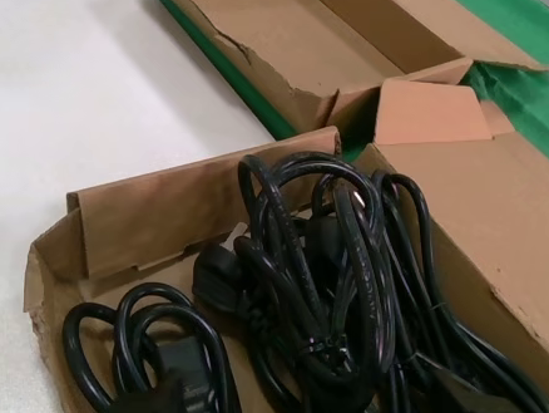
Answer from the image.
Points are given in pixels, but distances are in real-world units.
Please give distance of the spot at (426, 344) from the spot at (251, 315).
About 3.8 in.
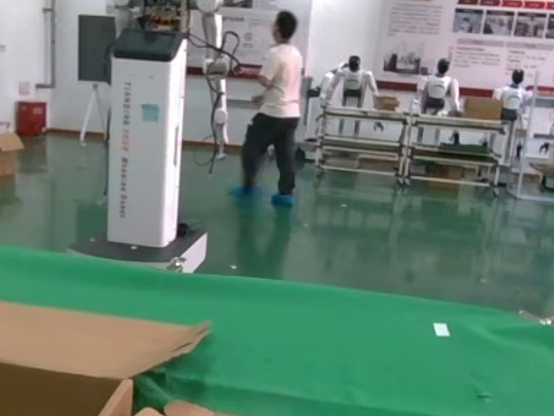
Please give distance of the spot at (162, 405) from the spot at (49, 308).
About 10.3 in.
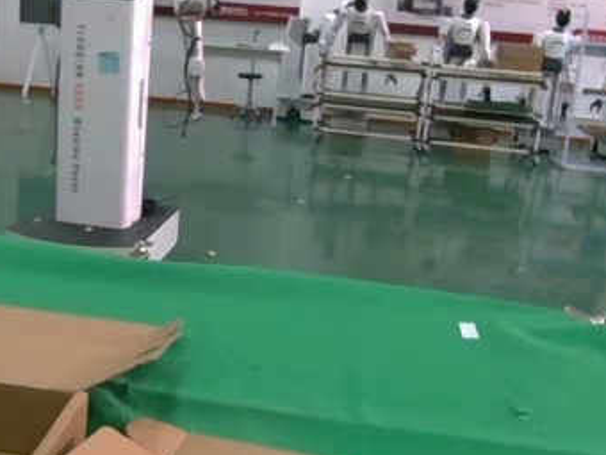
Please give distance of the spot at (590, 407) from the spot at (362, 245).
About 120.5 in.
